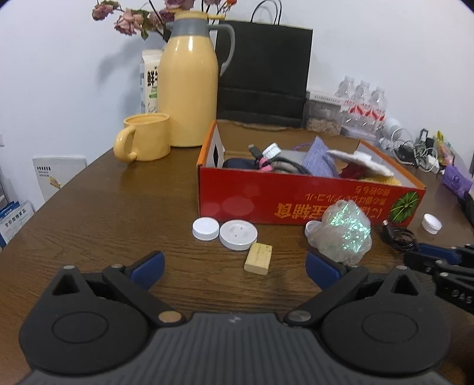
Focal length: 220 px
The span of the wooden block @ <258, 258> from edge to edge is 2.2 centimetres.
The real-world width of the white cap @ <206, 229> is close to 3.0 centimetres.
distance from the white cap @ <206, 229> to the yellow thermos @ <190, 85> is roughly 32.1 centimetres
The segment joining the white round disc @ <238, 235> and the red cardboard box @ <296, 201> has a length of 7.5 centimetres.
